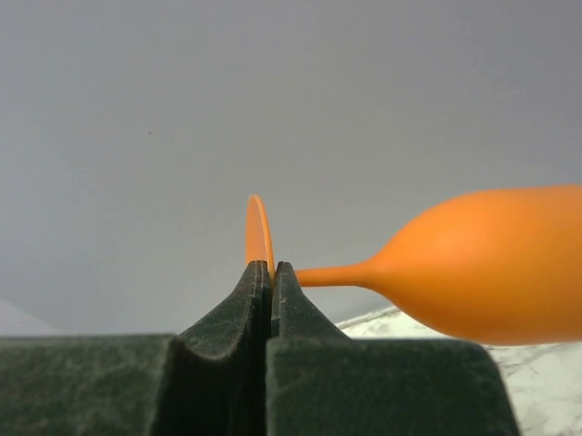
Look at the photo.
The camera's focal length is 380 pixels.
Distance of point <208, 28> from the lens? 16.7 in
Could you tell me how far apart point <541, 239> and point <364, 21> really are? 13.6 in
distance point <413, 187> and point <262, 268> 17.9 in
Give me the depth of point <364, 21>. 16.3 in
Depth ordering question: point <541, 239> in front of point <35, 16> relative to the camera? Yes or no? yes
I want to know how far point <208, 28> is from point <213, 10>. 0.8 in
Range to point <413, 187>? 21.4 in
Is the separation between point <213, 10> and the camera under 9 in? Yes or no? no
